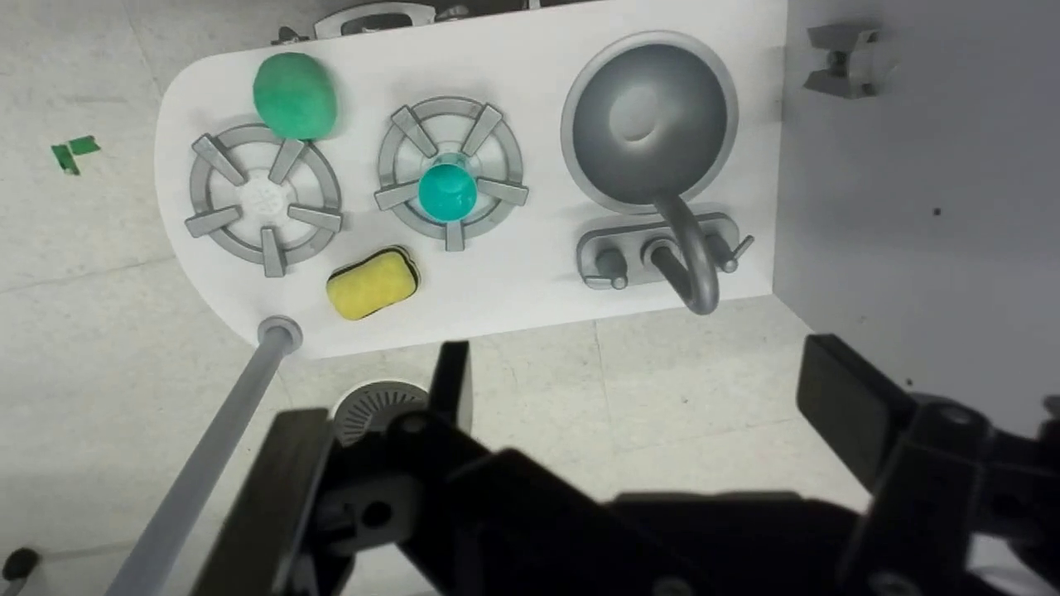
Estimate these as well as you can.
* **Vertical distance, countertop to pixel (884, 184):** 0.164 m
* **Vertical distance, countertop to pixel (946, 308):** 0.237 m
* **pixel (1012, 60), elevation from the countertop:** 0.247 m
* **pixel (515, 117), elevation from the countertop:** 0.000 m
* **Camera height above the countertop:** 0.560 m
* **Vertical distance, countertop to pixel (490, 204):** 0.000 m
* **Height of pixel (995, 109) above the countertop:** 0.243 m
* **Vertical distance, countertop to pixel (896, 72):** 0.160 m
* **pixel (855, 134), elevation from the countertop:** 0.123 m
